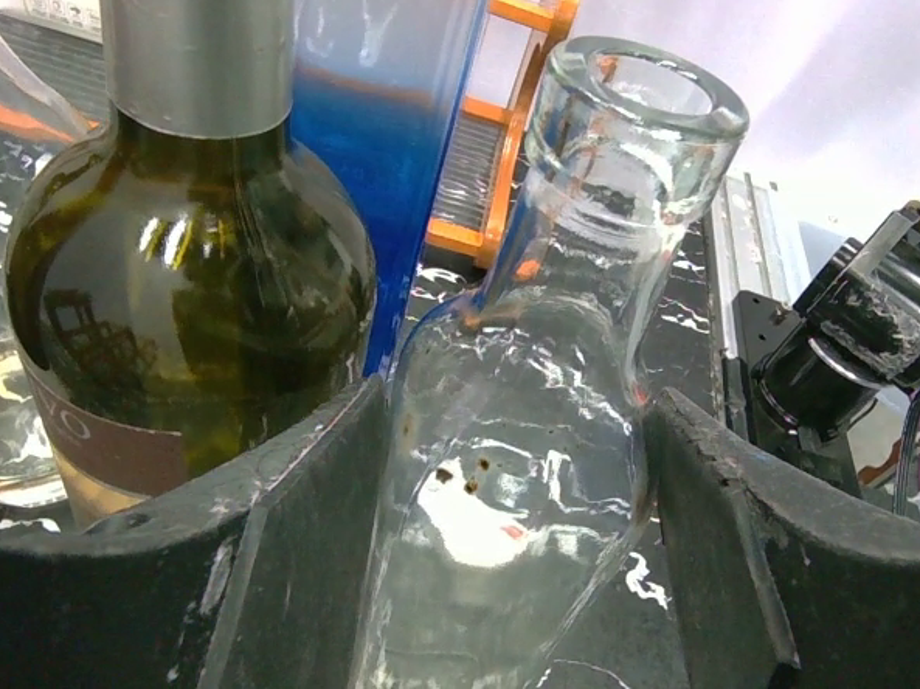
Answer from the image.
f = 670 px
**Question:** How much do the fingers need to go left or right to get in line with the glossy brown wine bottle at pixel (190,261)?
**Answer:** Left by 58 millimetres

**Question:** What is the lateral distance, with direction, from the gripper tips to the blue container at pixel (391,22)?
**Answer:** Left by 31 millimetres

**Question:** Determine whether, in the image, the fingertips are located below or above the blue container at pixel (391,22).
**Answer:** Below

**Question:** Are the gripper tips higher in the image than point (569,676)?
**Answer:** Yes

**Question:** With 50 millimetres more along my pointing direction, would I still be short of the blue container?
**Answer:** Yes

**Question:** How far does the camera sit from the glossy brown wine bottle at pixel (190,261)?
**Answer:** ~120 millimetres

